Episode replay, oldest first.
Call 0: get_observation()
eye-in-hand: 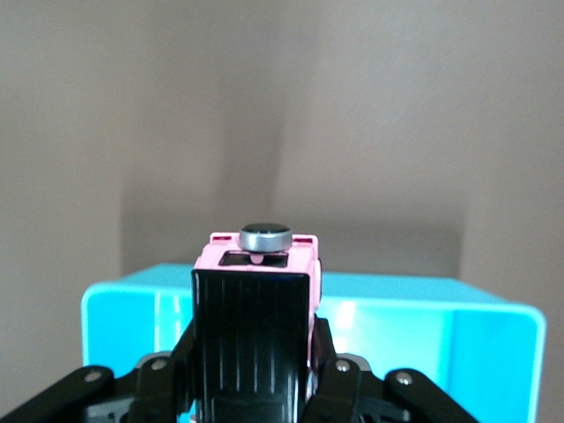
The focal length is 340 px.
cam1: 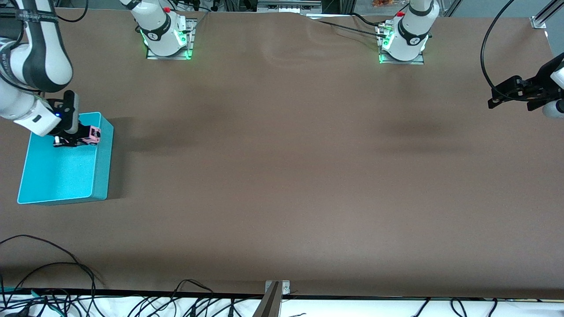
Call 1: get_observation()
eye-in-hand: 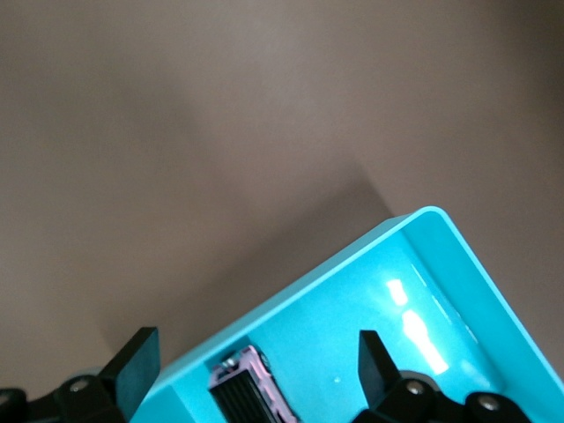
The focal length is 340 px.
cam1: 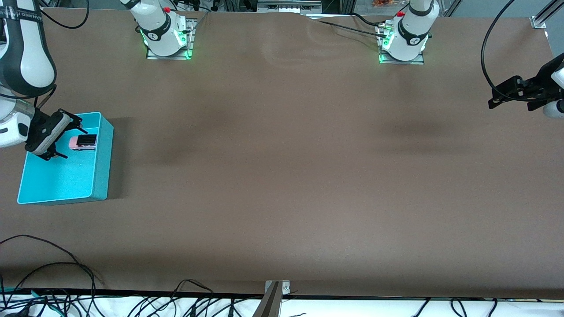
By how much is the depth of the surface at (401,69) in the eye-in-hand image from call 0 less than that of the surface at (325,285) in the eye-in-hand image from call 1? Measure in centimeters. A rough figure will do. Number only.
5
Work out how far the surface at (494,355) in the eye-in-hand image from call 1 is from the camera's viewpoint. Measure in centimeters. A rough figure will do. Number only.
34
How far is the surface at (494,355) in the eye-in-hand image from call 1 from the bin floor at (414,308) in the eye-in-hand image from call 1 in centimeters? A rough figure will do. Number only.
9
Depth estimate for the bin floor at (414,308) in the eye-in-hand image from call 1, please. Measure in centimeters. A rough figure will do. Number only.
36
